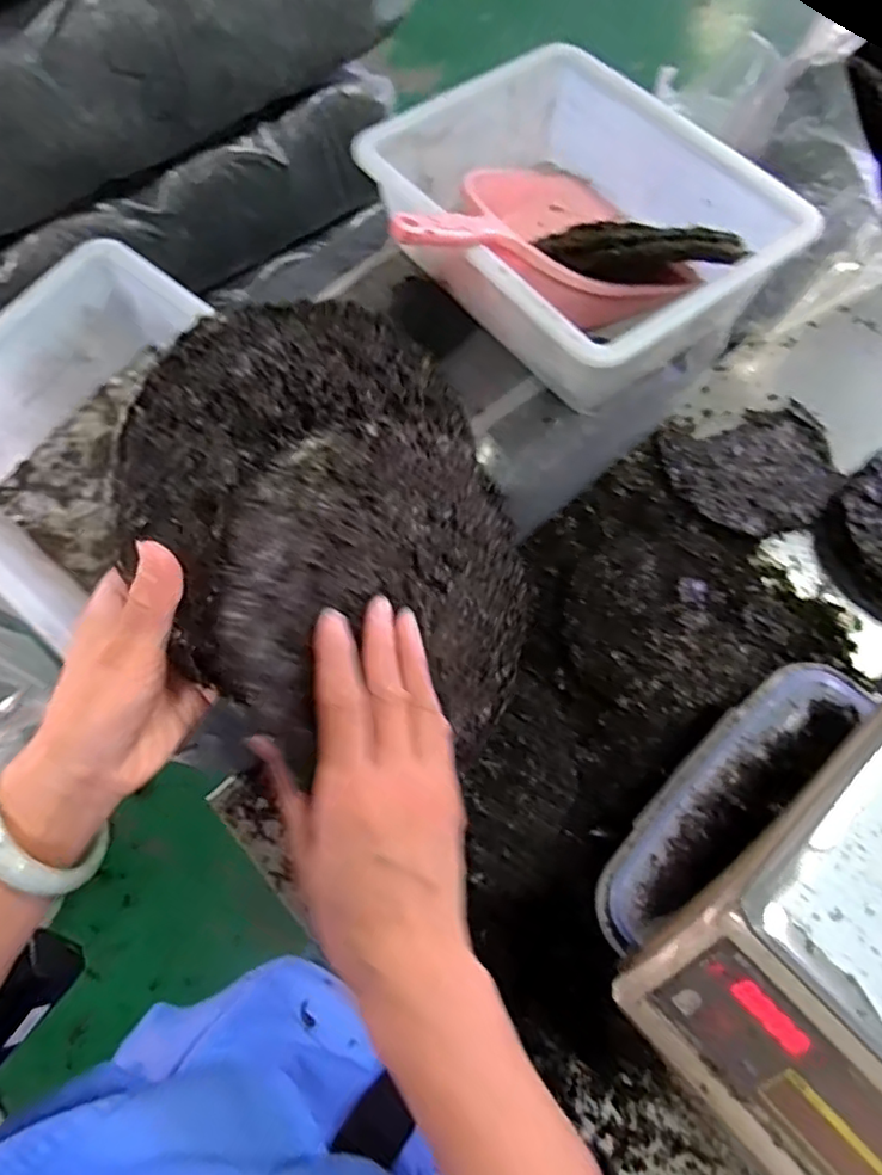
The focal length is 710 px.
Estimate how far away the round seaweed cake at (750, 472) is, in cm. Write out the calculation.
Edges: (665, 476), (844, 476)
Actual span ≈ 21.2 cm
Apparent span = 844 − 665 = 179 px
Distance from the camera = focal length × actual span ÷ apparent span = 710 × 21.2 ÷ 179 = 84.1 cm
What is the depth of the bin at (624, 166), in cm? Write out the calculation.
Edges: (449, 88), (707, 331)
Actual span ≈ 34.9 cm
Apparent span = √((707 − 449)² + (331 − 88)²) = 354 px
Distance from the camera = focal length × actual span ÷ apparent span = 710 × 34.9 ÷ 354 = 70.0 cm
